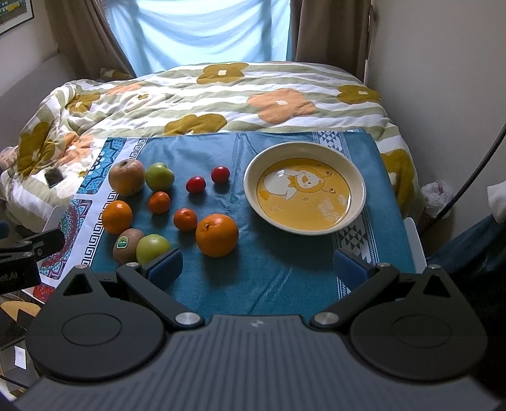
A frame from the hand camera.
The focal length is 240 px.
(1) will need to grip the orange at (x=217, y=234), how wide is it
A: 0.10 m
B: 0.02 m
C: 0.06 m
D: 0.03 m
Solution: C
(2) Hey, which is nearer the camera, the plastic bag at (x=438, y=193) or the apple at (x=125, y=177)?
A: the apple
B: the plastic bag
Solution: A
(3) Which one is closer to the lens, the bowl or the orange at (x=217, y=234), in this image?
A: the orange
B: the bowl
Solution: A
